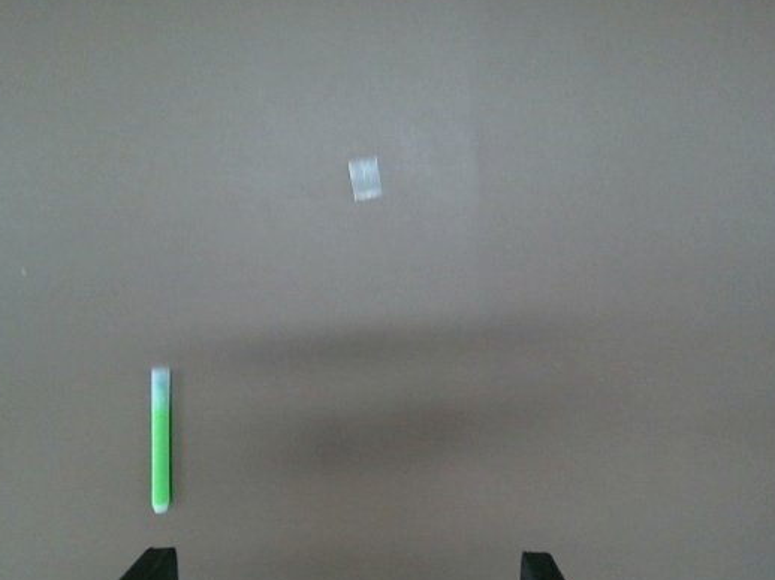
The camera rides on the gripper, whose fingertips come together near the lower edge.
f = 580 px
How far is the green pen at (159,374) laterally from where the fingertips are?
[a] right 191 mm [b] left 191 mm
b
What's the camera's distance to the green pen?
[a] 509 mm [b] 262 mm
a
